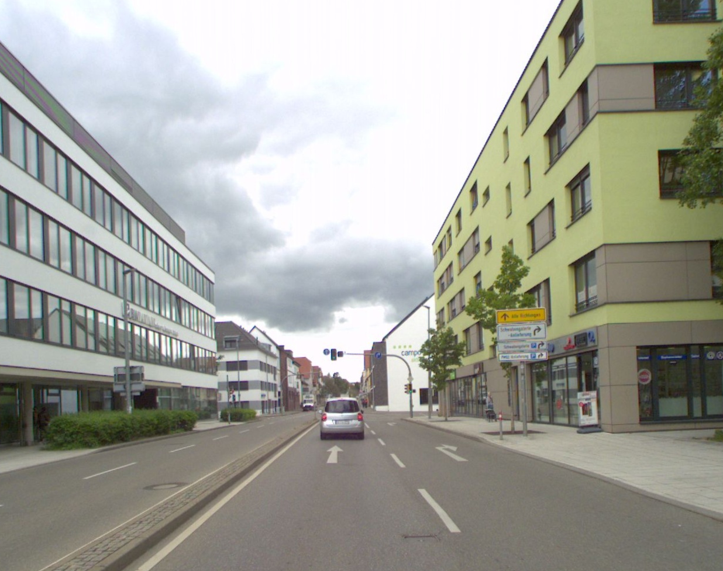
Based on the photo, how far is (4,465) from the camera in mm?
15771

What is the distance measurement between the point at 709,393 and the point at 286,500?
20.2m

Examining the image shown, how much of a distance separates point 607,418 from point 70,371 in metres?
24.2

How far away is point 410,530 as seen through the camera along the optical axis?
20.3 ft

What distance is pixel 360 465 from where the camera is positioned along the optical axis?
1286 centimetres

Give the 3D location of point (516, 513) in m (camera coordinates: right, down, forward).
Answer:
(2.03, 2.94, 7.11)

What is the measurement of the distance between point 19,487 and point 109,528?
6.03m

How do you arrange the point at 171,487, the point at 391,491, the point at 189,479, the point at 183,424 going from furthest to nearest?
the point at 183,424 → the point at 189,479 → the point at 171,487 → the point at 391,491

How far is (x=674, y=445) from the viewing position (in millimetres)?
15130

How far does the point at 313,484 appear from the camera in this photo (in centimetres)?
958

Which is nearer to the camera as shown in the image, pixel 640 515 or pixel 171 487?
pixel 640 515

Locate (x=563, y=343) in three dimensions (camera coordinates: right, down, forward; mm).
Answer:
(7784, 2325, 22254)

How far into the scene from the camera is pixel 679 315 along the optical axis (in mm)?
18884

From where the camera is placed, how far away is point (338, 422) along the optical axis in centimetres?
1978

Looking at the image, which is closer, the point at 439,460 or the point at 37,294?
the point at 439,460

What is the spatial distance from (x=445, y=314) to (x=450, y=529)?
43529 millimetres

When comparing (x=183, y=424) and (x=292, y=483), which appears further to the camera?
(x=183, y=424)

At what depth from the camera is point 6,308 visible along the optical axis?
75.5 ft

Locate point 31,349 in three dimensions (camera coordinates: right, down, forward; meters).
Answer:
(-14.40, 2.76, 24.11)

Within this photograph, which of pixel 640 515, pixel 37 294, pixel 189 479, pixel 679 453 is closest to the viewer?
pixel 640 515

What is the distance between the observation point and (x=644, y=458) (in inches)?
499

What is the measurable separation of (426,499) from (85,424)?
17.5 meters

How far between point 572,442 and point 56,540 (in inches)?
636
